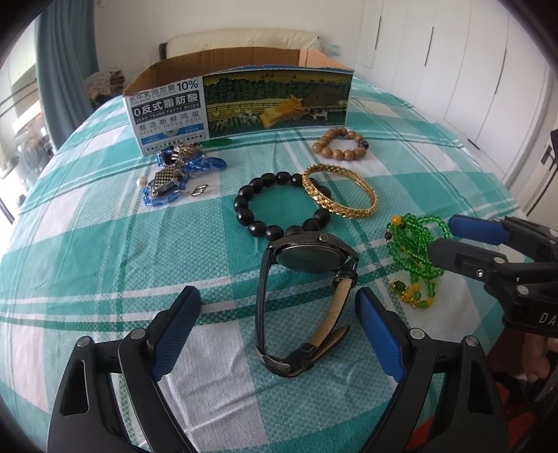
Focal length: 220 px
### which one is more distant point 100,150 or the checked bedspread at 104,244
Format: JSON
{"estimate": "point 100,150"}

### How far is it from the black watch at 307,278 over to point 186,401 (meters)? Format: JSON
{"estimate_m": 0.101}

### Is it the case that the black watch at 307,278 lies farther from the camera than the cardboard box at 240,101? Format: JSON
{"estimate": false}

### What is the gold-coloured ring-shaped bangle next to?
It is next to the black bead bracelet.

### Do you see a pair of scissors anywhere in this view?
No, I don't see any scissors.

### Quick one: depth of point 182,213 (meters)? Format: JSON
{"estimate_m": 0.156}

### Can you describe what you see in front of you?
I see an open box and several pieces of wrist jewellery spread out on a teal and white patterned cloth, with black gripper fingers around a dark band in the foreground.

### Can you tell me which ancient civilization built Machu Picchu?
The Inca civilization built Machu Picchu.

